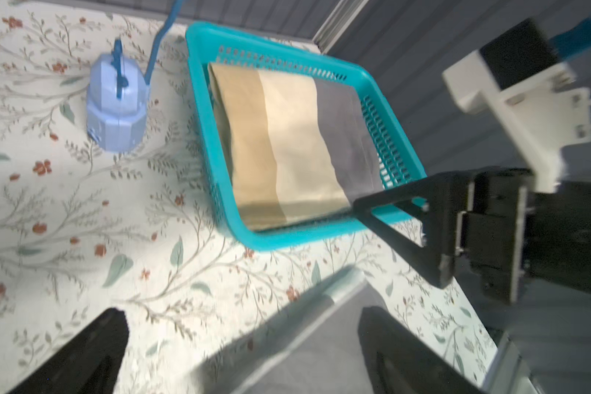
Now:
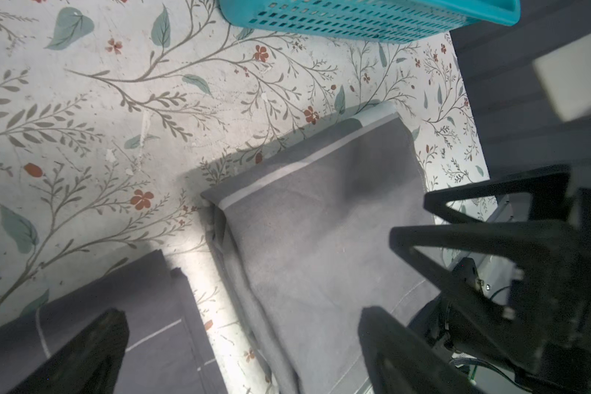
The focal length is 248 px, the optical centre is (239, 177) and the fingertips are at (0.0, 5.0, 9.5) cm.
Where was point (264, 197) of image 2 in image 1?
out of view
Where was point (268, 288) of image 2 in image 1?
out of view
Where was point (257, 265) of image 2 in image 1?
out of view
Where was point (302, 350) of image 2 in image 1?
out of view
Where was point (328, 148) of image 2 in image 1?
[306, 332]
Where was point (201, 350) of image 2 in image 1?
out of view
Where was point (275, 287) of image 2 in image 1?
out of view
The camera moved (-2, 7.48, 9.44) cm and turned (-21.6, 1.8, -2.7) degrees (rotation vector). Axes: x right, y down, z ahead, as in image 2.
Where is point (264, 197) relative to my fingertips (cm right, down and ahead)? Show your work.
Same point in image 1: out of view, so can't triangulate
Depth by eye ≈ 17.2 cm
Right of the camera = (x - centre x) · depth / focal length = (264 - 239) · 17.2 / 248 = 1.7 cm
Down from the camera = (y - centre y) · depth / focal length = (197 - 177) · 17.2 / 248 = 1.4 cm
From the fingertips = (right, down, depth) - fingertips = (1.7, 1.4, 17.2) - (0.0, 5.0, 9.5) = (1.7, -3.6, 7.7) cm
Would the fingertips close on that exact spot? no
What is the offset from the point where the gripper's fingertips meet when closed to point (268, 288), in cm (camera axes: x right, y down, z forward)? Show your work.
Same point in image 1: out of view, so can't triangulate
Depth by eye ≈ 16.8 cm
Right of the camera ≈ 2.0 cm
Down from the camera ≈ 7.0 cm
From the fingertips = (right, down, depth) - fingertips = (2.0, 7.0, 16.8) - (0.0, 5.0, 9.5) = (2.0, 2.0, 7.3) cm
Would the fingertips close on that exact spot? no
